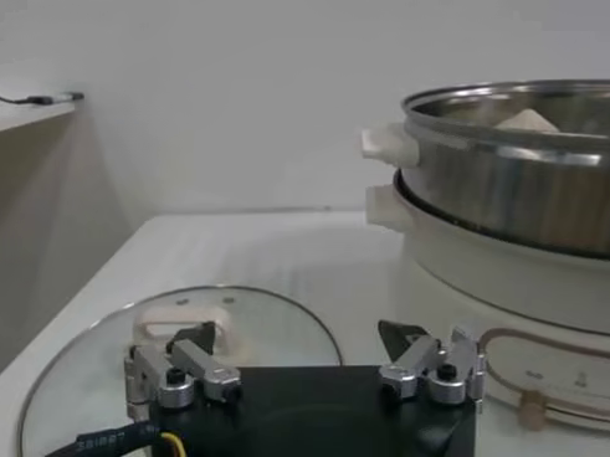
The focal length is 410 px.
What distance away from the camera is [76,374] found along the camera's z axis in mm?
376

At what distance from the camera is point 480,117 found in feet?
1.488

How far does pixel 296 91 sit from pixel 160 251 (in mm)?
328

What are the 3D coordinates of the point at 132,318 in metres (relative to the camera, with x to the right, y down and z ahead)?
(-0.198, 0.103, 0.453)

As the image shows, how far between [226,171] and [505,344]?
0.520 m

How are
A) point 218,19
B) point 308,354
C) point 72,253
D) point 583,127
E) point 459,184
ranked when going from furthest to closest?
point 72,253 → point 218,19 → point 583,127 → point 308,354 → point 459,184

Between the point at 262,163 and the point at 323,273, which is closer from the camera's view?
the point at 323,273

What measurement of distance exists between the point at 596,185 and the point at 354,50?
464mm

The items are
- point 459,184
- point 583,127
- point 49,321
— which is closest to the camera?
point 459,184

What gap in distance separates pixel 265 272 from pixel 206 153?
26.7 cm

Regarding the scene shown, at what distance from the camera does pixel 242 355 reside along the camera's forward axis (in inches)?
14.23

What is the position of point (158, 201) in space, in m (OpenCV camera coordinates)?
(-0.269, -0.049, 0.729)

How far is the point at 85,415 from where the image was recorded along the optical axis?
333 millimetres

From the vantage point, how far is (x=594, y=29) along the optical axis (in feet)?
1.985

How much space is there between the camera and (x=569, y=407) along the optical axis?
0.303 m

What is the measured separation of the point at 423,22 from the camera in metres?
0.607

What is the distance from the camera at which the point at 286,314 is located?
0.448 metres

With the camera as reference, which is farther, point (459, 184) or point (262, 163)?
point (262, 163)

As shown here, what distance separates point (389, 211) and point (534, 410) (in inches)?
7.36

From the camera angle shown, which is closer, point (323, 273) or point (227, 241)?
point (323, 273)

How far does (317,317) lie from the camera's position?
438mm

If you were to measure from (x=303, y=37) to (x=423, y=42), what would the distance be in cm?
17.7

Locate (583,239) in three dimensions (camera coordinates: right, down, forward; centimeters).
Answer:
(16.6, 0.6, 25.4)
